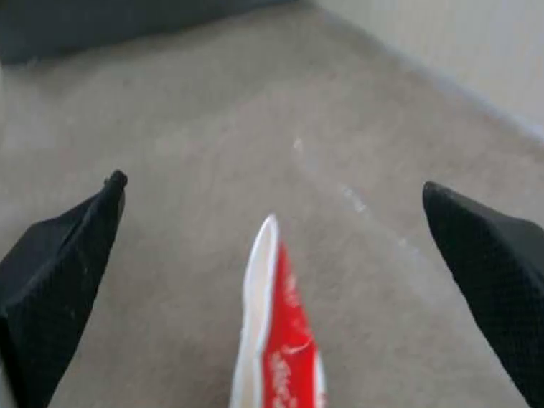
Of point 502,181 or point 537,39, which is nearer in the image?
point 502,181

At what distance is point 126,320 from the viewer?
301 millimetres

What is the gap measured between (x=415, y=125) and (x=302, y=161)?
22.1cm

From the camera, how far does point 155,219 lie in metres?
0.380

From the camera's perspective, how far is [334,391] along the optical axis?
29.1 cm

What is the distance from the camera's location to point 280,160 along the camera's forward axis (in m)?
0.475

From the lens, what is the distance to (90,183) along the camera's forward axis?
0.407 meters

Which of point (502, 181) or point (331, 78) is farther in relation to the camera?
point (331, 78)

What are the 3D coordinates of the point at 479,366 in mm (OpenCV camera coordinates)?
(185, 109, 324)

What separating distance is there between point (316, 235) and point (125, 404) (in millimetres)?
230

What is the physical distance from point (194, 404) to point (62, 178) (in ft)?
0.896

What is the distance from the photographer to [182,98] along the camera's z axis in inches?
21.56

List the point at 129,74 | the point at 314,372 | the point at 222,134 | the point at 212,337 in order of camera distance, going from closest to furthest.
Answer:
the point at 314,372, the point at 212,337, the point at 222,134, the point at 129,74

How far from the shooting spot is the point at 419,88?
662mm

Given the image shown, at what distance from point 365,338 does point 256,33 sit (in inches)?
22.23

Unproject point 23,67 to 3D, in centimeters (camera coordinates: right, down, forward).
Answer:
(-40.8, -16.8, 54.5)

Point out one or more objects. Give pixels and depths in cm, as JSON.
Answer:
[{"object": "packet", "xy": [278, 342], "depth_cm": 26.1}]

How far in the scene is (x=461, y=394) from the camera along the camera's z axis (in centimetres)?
30.5
